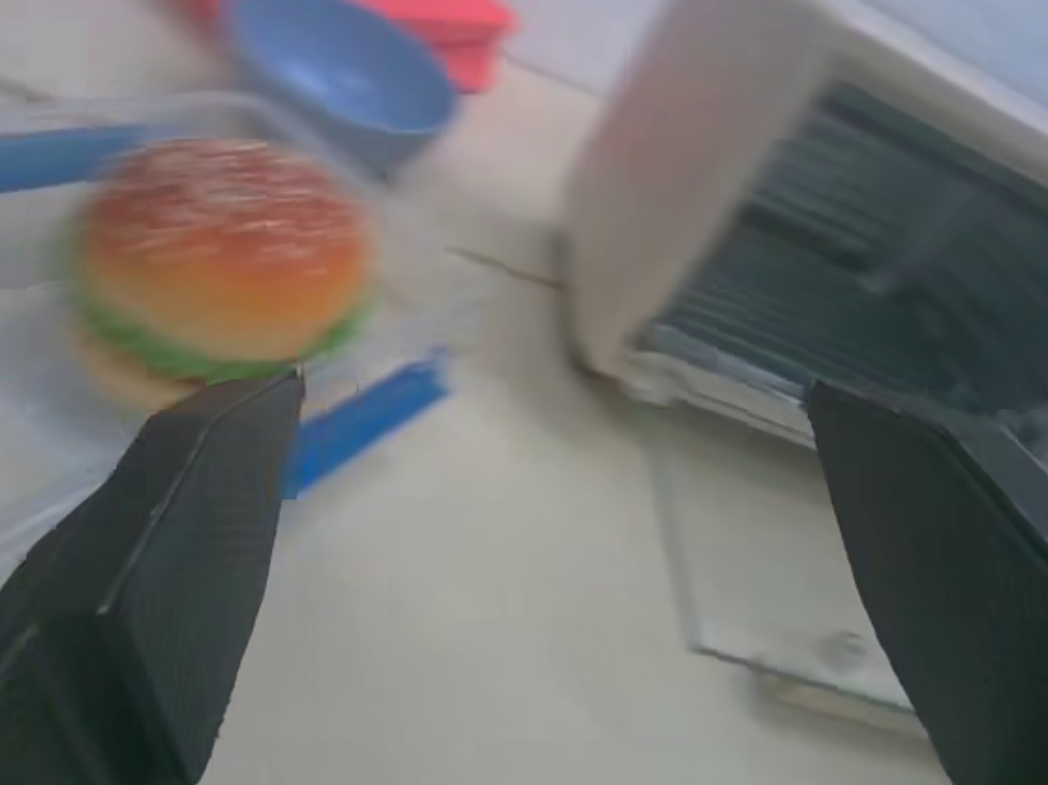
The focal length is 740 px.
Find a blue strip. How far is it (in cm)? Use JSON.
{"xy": [339, 434], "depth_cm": 24.1}
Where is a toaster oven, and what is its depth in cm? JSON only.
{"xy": [810, 256], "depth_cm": 47.4}
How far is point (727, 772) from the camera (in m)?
0.224
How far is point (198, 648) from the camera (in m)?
0.067
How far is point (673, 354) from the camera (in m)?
0.325
